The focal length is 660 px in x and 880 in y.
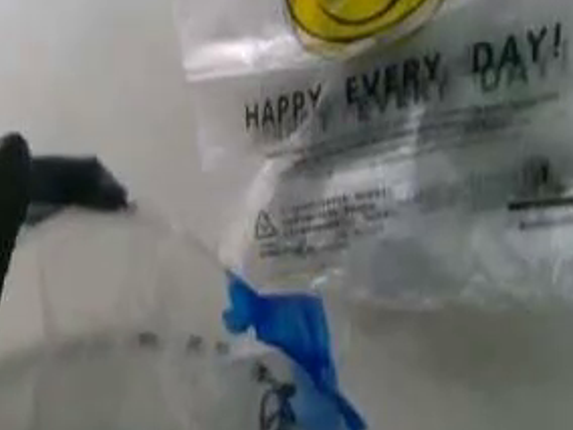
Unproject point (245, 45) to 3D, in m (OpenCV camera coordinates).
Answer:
(-0.030, -0.092, 0.467)

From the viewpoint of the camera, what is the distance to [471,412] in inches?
21.89

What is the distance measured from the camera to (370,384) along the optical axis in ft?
1.921

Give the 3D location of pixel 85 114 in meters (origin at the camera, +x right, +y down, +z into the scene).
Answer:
(-0.193, -0.073, 0.613)

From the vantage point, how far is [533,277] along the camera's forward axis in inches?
16.47

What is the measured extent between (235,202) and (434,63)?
0.176 metres

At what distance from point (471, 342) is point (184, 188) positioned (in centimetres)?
26.1

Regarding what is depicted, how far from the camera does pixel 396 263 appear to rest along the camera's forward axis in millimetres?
449

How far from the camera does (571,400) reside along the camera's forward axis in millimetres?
519

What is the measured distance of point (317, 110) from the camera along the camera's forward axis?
1.463 ft

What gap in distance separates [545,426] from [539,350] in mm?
52

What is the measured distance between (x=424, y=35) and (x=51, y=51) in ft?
1.223

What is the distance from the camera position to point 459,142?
0.415 meters

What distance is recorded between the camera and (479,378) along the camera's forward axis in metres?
0.543

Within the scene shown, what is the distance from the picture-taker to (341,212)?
45.8 centimetres

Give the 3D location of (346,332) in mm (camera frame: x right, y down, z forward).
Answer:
(50, 74, 574)

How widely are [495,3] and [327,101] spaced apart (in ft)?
0.381
